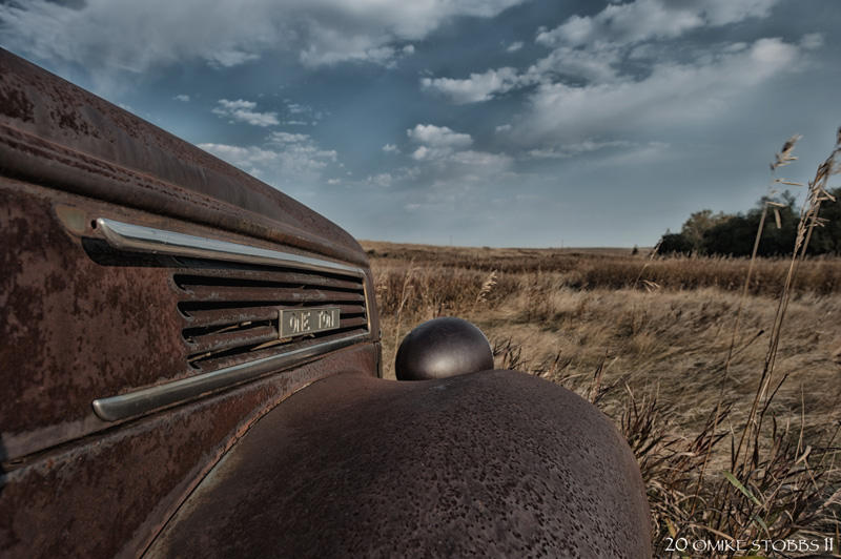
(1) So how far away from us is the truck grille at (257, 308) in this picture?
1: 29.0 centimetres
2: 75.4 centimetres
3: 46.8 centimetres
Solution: 2
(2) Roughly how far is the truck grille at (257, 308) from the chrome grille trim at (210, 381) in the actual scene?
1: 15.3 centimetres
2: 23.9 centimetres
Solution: 1
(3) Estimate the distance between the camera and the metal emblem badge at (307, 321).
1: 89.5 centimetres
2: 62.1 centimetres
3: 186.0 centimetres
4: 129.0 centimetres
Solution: 1
